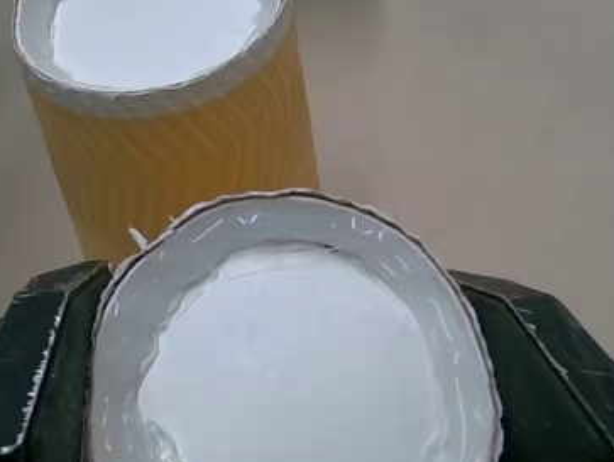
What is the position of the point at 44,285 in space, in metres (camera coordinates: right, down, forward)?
(-0.032, 0.007, 0.079)

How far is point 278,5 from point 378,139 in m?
0.087

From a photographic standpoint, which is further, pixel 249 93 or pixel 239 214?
pixel 249 93

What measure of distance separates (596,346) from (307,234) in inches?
1.35

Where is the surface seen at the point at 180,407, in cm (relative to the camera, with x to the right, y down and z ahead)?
(-1.4, 2.0, 7.3)

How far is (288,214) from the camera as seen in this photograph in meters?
0.086

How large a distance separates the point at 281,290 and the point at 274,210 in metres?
0.011

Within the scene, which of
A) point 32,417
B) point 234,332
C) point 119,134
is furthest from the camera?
point 119,134

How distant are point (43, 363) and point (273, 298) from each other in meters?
0.029

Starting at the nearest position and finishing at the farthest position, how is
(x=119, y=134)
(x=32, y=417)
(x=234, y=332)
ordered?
(x=32, y=417) → (x=234, y=332) → (x=119, y=134)

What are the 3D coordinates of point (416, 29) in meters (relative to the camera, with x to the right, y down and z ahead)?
(0.037, -0.069, 0.239)

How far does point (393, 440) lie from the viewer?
0.071m

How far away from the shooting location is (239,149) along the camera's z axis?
125 mm

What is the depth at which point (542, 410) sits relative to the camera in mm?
69

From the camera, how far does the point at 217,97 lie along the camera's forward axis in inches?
4.52

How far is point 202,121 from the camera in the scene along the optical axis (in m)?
0.116

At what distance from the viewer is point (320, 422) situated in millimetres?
73

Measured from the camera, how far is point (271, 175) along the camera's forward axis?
13.7cm

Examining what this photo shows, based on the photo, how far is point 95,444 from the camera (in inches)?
2.73

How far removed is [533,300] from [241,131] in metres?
0.063

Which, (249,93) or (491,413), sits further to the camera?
(249,93)

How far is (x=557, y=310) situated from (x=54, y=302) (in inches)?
2.24

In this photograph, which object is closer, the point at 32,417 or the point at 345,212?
the point at 32,417
